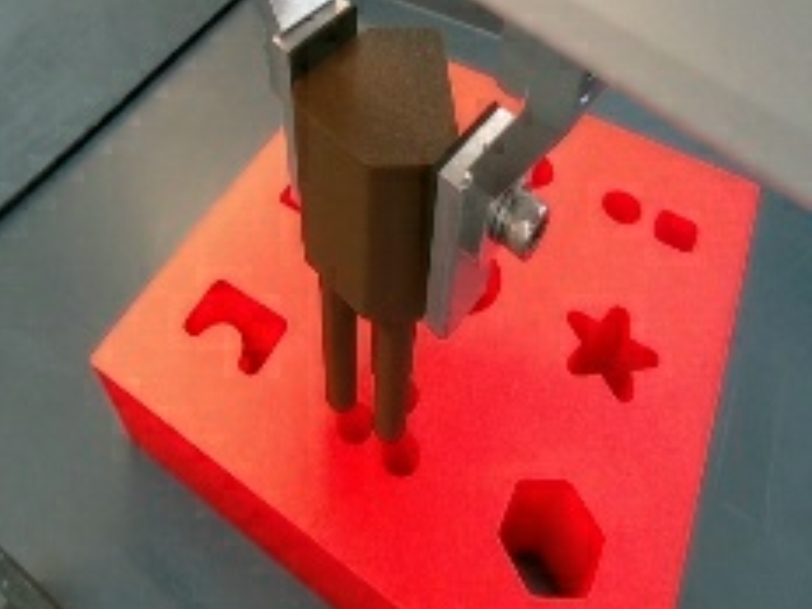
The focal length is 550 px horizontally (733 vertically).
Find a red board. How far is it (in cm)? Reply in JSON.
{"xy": [565, 428], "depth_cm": 20.6}
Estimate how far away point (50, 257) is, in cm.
32.8
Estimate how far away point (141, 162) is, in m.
0.366
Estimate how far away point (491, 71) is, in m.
0.400
